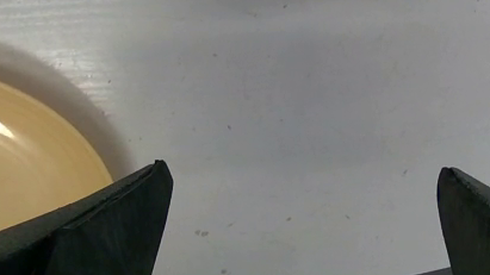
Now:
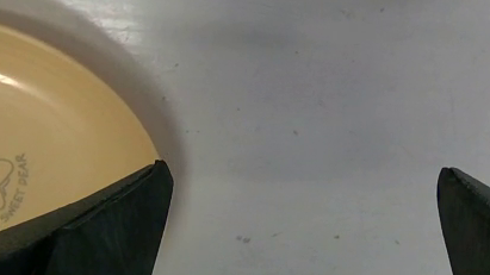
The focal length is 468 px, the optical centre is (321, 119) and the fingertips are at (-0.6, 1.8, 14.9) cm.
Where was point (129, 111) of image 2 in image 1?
[71, 128]
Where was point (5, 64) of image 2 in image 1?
out of view
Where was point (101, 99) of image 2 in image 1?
[45, 121]
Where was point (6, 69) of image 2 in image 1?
out of view
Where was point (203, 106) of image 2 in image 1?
[140, 116]
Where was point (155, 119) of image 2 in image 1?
[98, 134]
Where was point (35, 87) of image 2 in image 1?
out of view
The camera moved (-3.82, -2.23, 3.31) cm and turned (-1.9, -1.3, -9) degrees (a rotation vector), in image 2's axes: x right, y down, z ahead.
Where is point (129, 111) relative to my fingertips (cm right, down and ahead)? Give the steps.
Match in image 1: (71, 128)
Lens distortion: small
Without the rotation = (71, 128) rotated by (1.9, 1.3, 9) degrees = (87, 75)
Parallax in x = 87 − 129 = -42 px
Pixels from centre = 87 − 321 = -234 px
Depth = (focal length × move right − pixels from centre × move ahead) / parallax = (468 × (-3.82) − (-234) × 3.31) / (-42) = (-1787.76 − (-774.54)) / (-42) = -1013.22 / (-42) = 24.1 cm
Right of the camera = (x − centre x) × depth / focal length = (129 − 321) × 24.1 / 468 = -9.9 cm
Down from the camera = (y − centre y) × depth / focal length = (111 − 119) × 24.1 / 468 = -0.4 cm
From the fingertips = (right, down, depth) − fingertips = (-9.9, -0.4, 24.1) − (-0.6, 1.8, 14.9) = (-9.3, -2.2, 9.2) cm
Between the fingers? no
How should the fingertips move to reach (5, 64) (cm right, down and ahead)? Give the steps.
Match in image 1: out of view, so can't triangulate
Depth by eye ≈ 22.2 cm
Right of the camera ≈ -15.2 cm
Down from the camera ≈ -2.6 cm
From the fingertips = (right, down, depth) − fingertips = (-15.2, -2.6, 22.2) − (-0.6, 1.8, 14.9) = (-14.6, -4.4, 7.3) cm
Between the fingers? no
